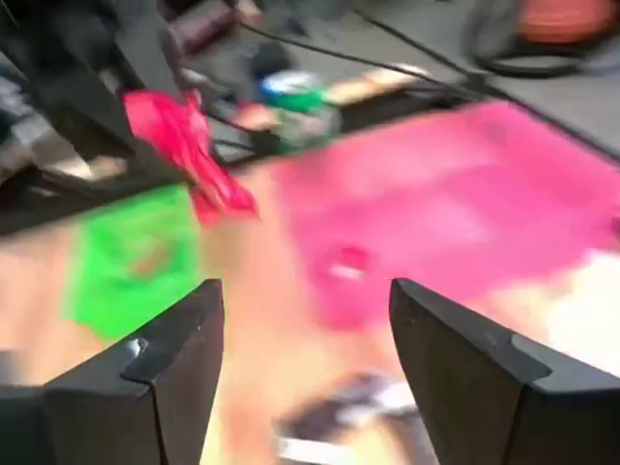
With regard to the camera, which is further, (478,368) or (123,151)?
(123,151)

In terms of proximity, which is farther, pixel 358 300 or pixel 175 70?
pixel 358 300

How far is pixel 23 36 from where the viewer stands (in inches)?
7.48

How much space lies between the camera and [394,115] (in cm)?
57.9

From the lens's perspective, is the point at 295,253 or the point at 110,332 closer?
the point at 110,332

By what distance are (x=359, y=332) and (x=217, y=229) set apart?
0.221m

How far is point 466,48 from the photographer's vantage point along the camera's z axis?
2807mm

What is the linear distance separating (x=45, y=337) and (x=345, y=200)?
339mm

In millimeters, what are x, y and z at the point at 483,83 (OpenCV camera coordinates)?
(232, -200, 578)

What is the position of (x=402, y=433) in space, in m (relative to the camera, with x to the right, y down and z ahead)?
(0.058, 0.127, 0.270)

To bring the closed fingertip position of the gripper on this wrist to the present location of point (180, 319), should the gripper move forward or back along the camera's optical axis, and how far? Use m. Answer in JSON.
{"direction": "back", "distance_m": 0.032}

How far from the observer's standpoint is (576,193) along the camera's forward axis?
0.372 m

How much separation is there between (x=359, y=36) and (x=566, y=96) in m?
1.773

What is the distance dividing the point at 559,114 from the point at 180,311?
7.974 feet

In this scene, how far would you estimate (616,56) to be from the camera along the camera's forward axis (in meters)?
2.337

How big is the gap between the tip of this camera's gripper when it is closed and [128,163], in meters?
0.128

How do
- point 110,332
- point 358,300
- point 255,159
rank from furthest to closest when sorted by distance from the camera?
point 255,159 > point 110,332 > point 358,300

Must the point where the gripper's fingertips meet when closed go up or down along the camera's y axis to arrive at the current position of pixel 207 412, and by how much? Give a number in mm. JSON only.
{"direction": "down", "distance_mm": 20}

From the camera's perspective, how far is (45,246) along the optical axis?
51.9 cm

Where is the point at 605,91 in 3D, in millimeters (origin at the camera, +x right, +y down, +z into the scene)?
(1466, -705, 2185)

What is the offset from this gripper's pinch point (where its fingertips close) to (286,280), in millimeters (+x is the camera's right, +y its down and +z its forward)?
(-25, 28, 287)

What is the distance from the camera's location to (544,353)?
71 millimetres

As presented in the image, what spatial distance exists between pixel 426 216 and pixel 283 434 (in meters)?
0.253

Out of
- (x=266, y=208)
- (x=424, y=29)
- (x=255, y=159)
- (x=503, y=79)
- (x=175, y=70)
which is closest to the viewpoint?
(x=175, y=70)

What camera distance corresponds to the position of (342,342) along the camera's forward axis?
333 millimetres

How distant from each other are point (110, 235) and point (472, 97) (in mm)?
478

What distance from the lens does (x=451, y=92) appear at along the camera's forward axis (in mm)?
572
